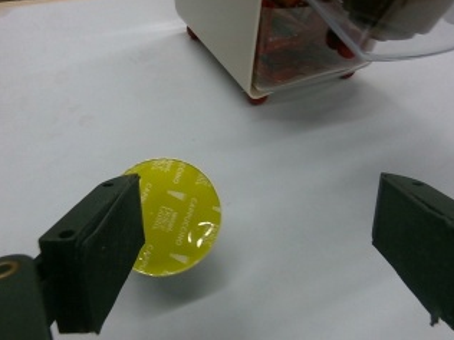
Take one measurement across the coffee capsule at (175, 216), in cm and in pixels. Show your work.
True span: about 5.1 cm
Edges: (170, 160), (180, 272)
Span in the image = sqrt((180 - 170)^2 + (272 - 160)^2) = 112 px
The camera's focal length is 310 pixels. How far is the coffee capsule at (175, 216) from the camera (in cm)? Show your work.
Depth = focal length * true span / span in the image = 310 * 5.1 / 112 = 14.1 cm
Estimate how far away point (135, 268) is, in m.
0.133
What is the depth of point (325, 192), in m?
0.196
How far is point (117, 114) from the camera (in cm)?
23.7
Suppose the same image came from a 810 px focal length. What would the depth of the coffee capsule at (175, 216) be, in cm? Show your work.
Depth = focal length * true span / span in the image = 810 * 5.1 / 112 = 36.9 cm
